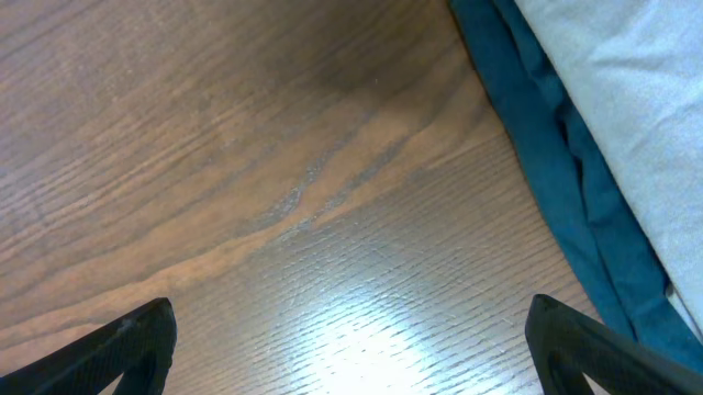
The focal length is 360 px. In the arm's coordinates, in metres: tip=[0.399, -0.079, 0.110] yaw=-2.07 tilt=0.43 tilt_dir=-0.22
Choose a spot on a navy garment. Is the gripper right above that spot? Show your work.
Navy garment: at (601, 239)
Going straight down, the gripper lands at: (374, 249)
Offset right in the image: about 0.124 m
Offset up in the image: about 0.011 m
Image right, in the arm's axes = (cos(yaw), sin(yaw)) = (cos(-2.07), sin(-2.07)) = (-0.479, -0.878)
Image up, in the arm's axes = (-sin(yaw), cos(yaw)) = (0.878, -0.479)
Move = offset right * image right + offset up * image up = 0.124 * (-0.479, -0.878) + 0.011 * (0.878, -0.479) = (-0.050, -0.114) m
Target = tip + move = (0.399, -0.079) + (-0.050, -0.114) = (0.349, -0.193) m
Distance to move = sqrt((-0.050)^2 + (-0.114)^2) = 0.124 m
Lined up (within 0.02 m)? 0.124 >= 0.02, so no
